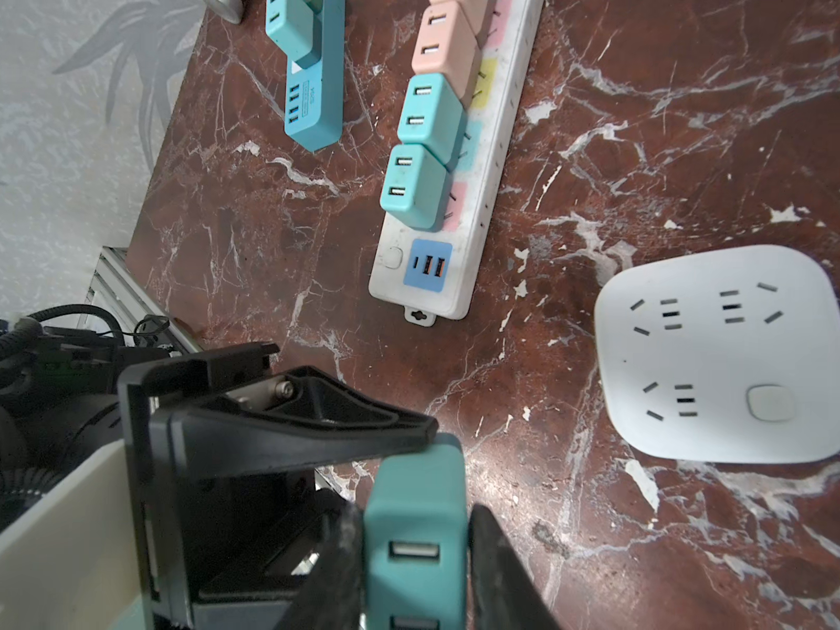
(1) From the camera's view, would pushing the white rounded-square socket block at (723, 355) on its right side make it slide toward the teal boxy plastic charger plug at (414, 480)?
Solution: Yes.
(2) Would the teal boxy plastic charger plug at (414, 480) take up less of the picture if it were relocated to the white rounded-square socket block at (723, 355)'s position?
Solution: Yes.
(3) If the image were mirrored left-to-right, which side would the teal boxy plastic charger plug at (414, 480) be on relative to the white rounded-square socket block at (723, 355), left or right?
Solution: Right.
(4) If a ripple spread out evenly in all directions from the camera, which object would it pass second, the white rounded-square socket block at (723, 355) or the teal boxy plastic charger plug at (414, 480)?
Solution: The white rounded-square socket block.
